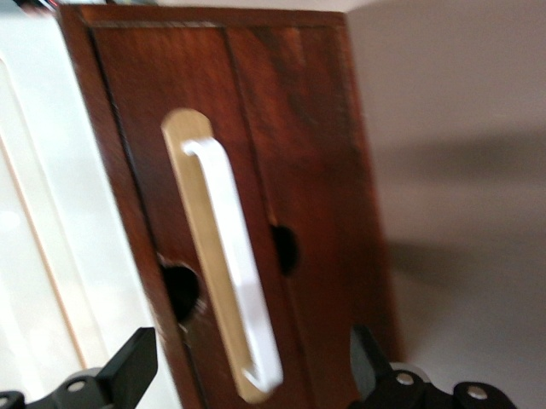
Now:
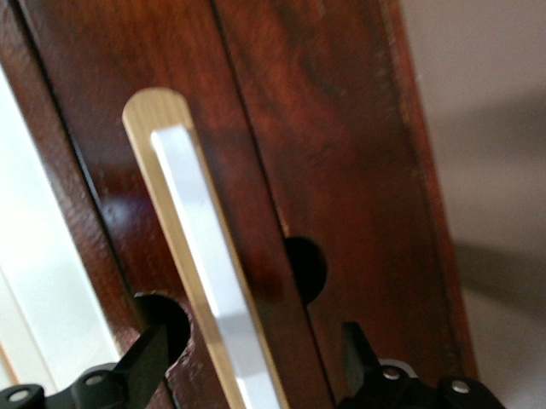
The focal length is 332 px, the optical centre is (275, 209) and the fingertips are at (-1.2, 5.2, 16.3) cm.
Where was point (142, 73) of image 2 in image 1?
[178, 97]
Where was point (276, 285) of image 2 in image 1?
[266, 263]
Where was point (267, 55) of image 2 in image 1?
[265, 91]
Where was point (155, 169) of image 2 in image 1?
[186, 170]
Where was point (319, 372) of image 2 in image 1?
[293, 331]
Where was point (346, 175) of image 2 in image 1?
[316, 183]
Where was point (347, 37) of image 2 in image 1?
[319, 82]
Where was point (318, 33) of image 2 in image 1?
[300, 79]
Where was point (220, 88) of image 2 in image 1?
[232, 112]
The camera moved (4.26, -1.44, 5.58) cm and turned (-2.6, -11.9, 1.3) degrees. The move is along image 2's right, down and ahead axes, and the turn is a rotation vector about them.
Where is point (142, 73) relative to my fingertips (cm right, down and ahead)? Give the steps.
Match in image 1: (178, 97)
Lens distortion: small
With the camera's turn undone = (178, 97) rotated by (2.6, 11.9, -1.3) degrees = (246, 86)
Shift in x = 246 - 142 = 104 px
Pixels from centre = 246 - 275 = -29 px
Depth = (focal length * move right - pixels from centre * move ahead) / shift = (332 * 4.26 - (-29) * 5.58) / 104 = (1414.32 - (-161.82)) / 104 = 1576.14 / 104 = 15.2 cm
Right of the camera = (x - centre x) * depth / focal length = (142 - 275) * 15.2 / 332 = -6.1 cm
Down from the camera = (y - centre y) * depth / focal length = (73 - 209) * 15.2 / 332 = -6.2 cm
From the fingertips = (right, down, depth) - fingertips = (-6.1, -6.2, 15.2) - (-1.2, 5.2, 16.3) = (-4.9, -11.4, -1.1) cm
Between the fingers? no
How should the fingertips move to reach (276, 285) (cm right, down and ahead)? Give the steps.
Match in image 1: (266, 263)
Lens distortion: small
With the camera's turn undone = (266, 263) rotated by (2.6, 11.9, -1.3) degrees = (337, 248)
Shift in x = 337 - 276 = 61 px
Pixels from centre = 337 - 275 = 62 px
Depth = (focal length * move right - pixels from centre * move ahead) / shift = (332 * 4.26 - 62 * 5.58) / 61 = (1414.32 - 345.96) / 61 = 1068.36 / 61 = 17.5 cm
Right of the camera = (x - centre x) * depth / focal length = (276 - 275) * 17.5 / 332 = 0.1 cm
Down from the camera = (y - centre y) * depth / focal length = (285 - 209) * 17.5 / 332 = 4.0 cm
From the fingertips = (right, down, depth) - fingertips = (0.1, 4.0, 17.5) - (-1.2, 5.2, 16.3) = (1.3, -1.2, 1.2) cm
Between the fingers? maybe
